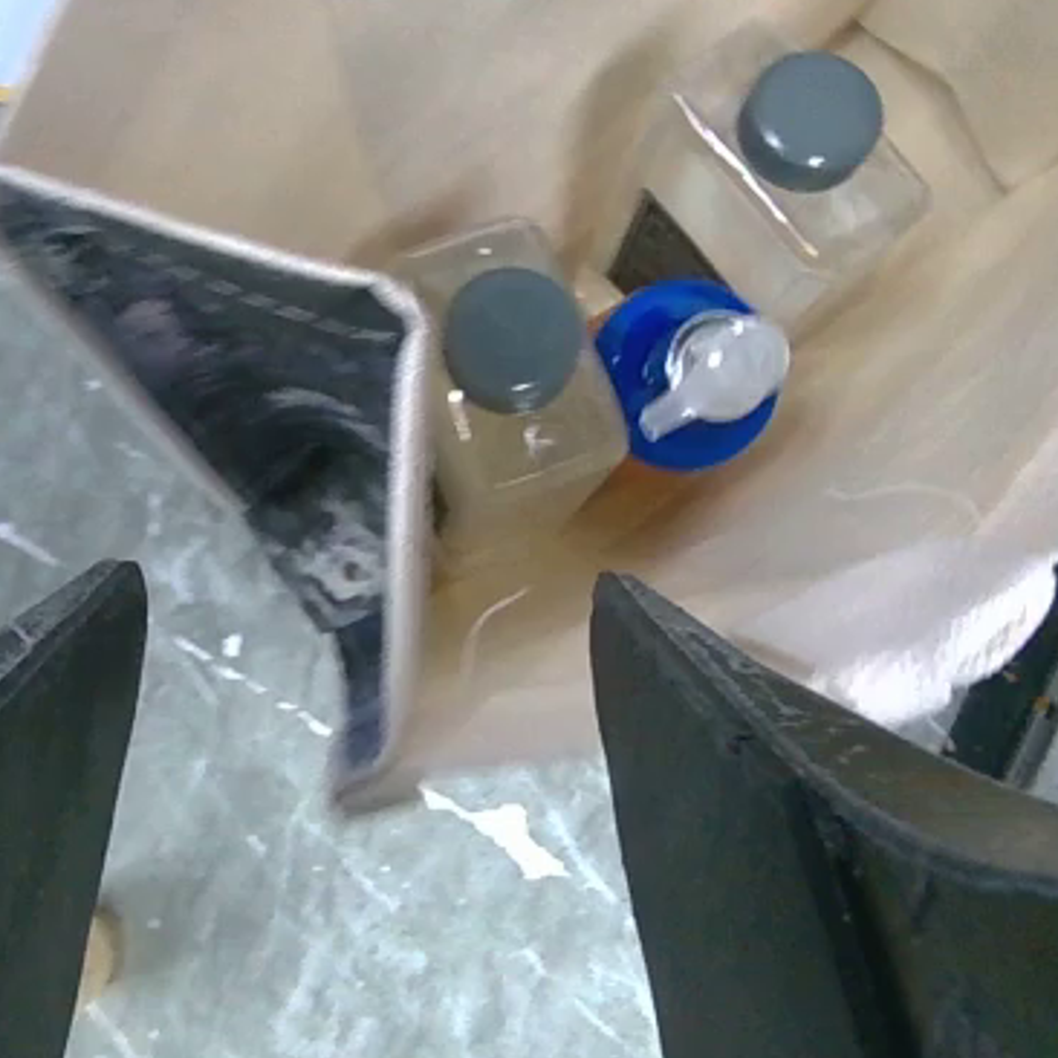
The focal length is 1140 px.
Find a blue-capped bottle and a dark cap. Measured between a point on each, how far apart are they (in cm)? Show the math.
Blue-capped bottle: pixel (698, 368), depth ≈ 29.1 cm
Dark cap: pixel (813, 117), depth ≈ 29.7 cm
Gap across the image ≈ 7.4 cm
Depth gap = 29.7 − 29.1 = 0.6 cm
Straight-line distance = √(gap across the image² + depth gap²) = √(7.4² + 0.6²) = 7.4 cm
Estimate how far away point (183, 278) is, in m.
0.199
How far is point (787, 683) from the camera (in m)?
0.102
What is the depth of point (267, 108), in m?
0.263
